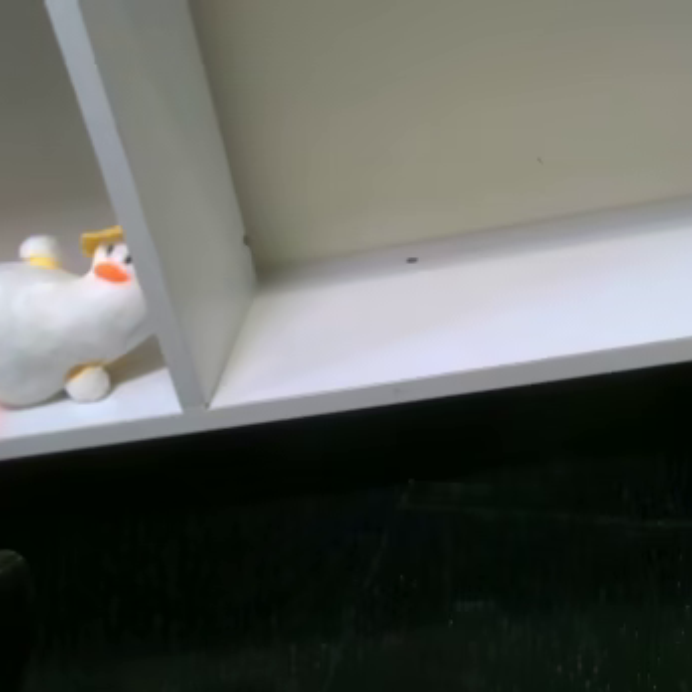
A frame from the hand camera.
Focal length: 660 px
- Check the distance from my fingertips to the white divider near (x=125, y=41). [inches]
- The separation between the fingertips and the white divider near (x=125, y=41) measures 11 inches.
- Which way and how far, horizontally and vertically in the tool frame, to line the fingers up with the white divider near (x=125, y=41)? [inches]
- The in-plane displacement from the gripper axis to the white divider near (x=125, y=41) amounts to 4 inches left and 3 inches up.
